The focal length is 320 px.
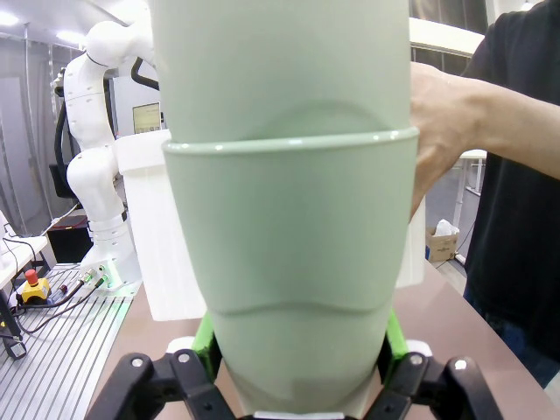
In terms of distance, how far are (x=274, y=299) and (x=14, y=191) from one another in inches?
168.73

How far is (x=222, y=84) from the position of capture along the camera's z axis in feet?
0.198

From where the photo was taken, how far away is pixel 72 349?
1.934 ft

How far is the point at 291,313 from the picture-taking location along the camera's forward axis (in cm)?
8.3

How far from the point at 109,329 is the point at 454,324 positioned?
29.46 inches

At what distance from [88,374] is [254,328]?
0.665 meters

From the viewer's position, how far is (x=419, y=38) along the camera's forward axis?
16.244 feet

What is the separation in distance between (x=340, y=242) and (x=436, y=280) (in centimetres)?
57.0

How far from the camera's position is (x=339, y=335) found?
3.47 inches

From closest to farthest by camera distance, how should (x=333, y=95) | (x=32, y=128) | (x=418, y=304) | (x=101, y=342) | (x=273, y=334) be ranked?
(x=333, y=95), (x=273, y=334), (x=418, y=304), (x=101, y=342), (x=32, y=128)

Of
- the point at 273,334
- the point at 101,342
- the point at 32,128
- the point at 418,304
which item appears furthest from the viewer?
the point at 32,128

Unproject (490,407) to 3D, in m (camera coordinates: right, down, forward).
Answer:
(0.060, 0.053, 0.064)

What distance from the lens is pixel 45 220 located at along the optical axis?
3.568 metres

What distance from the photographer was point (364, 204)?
0.070 meters

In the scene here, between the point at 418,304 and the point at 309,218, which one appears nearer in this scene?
the point at 309,218

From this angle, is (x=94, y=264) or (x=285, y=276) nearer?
(x=285, y=276)

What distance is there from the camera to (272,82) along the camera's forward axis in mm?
59

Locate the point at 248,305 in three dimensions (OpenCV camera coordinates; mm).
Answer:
(-9, 23, 84)

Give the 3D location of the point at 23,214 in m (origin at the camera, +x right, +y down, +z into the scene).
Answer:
(-3.233, -0.086, 3.028)

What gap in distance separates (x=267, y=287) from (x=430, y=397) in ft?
0.232

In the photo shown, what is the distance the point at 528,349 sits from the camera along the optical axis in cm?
41.3

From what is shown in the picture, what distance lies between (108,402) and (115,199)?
0.812 meters

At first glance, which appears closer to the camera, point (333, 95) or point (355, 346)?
point (333, 95)
